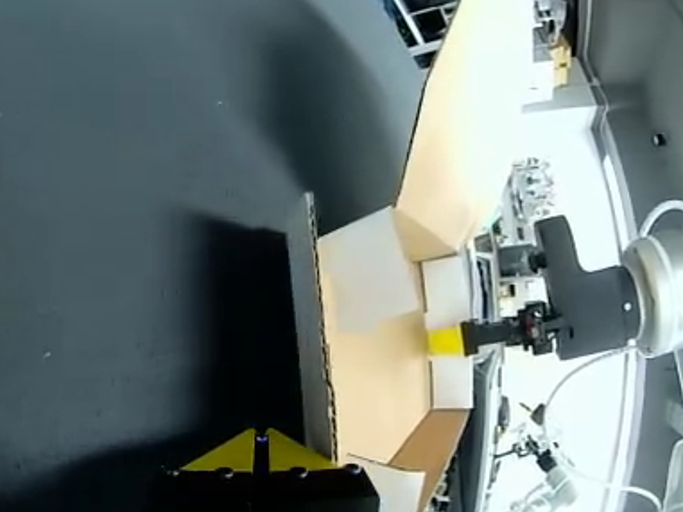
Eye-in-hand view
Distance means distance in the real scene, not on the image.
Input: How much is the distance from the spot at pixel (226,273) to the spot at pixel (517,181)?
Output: Best guess: 538.9 cm.
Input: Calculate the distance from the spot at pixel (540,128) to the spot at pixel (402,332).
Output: Roughly 529.7 cm in a straight line.
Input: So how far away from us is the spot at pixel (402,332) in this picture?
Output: Roughly 26.0 cm from the viewpoint.
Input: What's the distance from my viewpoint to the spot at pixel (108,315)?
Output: It's roughly 7.3 cm from the lens.
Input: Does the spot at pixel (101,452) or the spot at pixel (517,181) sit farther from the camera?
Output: Probably the spot at pixel (517,181).
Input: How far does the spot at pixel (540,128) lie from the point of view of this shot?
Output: Around 443.6 cm.
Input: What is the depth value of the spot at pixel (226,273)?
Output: 11.3 cm or so.
